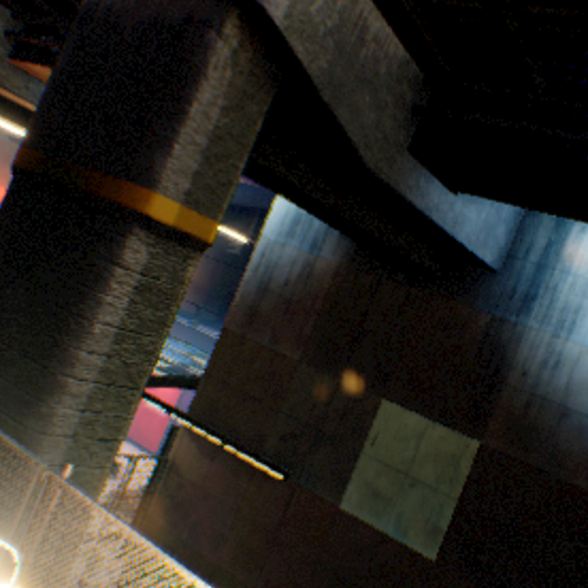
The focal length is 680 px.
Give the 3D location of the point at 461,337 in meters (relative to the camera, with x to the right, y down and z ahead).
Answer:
(4.22, 1.11, 16.61)

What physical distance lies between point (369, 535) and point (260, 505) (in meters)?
3.56

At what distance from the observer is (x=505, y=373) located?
15612 millimetres

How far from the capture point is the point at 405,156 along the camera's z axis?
1242 cm

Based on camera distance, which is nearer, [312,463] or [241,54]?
[241,54]

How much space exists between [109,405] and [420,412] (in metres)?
8.70

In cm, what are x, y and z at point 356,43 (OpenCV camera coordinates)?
(104, -384, 1078)

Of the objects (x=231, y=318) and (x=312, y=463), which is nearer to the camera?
(x=312, y=463)

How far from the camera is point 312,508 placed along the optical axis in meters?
18.0

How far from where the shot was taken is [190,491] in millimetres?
20773

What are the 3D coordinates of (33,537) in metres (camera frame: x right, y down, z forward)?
(-2.17, 2.14, 6.48)

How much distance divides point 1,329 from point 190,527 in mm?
11536

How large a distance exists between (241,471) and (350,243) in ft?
23.4

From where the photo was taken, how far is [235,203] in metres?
28.5

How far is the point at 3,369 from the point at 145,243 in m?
2.64

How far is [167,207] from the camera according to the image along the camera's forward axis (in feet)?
32.5

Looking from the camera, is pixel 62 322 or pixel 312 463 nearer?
pixel 62 322

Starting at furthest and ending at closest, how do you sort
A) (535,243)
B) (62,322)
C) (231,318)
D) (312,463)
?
1. (231,318)
2. (312,463)
3. (535,243)
4. (62,322)

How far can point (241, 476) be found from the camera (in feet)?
64.8

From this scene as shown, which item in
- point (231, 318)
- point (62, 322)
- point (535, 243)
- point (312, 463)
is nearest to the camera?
point (62, 322)

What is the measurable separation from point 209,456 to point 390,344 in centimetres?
660

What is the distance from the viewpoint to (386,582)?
16151 millimetres

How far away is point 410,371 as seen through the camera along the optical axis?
1726 cm
